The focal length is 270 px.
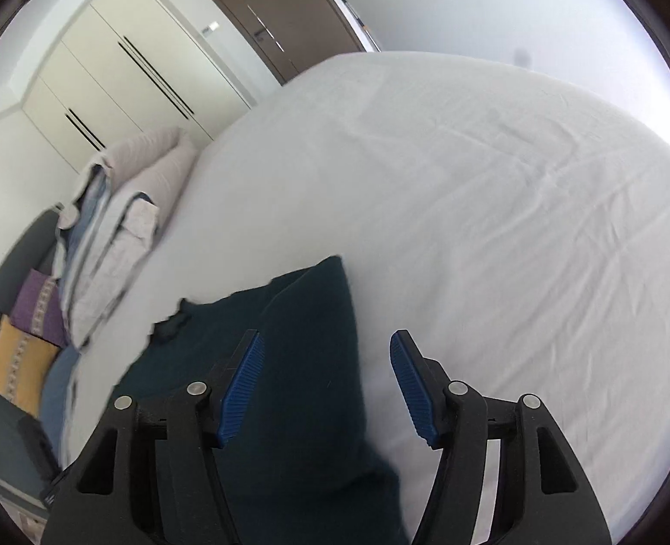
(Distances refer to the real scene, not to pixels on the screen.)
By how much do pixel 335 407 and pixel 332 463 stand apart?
39 millimetres

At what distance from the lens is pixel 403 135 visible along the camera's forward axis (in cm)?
29.6

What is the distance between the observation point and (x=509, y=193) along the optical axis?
182 mm

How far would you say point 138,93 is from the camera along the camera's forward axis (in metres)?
1.22

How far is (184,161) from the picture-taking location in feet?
2.84

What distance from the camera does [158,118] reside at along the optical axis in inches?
56.05

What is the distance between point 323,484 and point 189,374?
0.673 ft

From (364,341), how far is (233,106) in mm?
2046

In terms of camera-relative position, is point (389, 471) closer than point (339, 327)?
Yes

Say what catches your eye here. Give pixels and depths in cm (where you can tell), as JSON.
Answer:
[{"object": "wardrobe", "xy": [131, 85]}, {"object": "white bed", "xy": [485, 215], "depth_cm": 18.6}]

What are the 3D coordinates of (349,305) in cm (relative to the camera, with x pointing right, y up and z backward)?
(1.1, -2.4, -19.4)

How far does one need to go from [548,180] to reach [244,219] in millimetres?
391

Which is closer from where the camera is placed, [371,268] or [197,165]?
[371,268]

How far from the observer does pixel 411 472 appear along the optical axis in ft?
0.40

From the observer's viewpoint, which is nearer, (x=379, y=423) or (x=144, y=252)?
(x=379, y=423)

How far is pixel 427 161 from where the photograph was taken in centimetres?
25.0

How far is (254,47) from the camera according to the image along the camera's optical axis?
1543mm

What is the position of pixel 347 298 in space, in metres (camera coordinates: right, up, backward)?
(0.009, -0.019, -0.197)
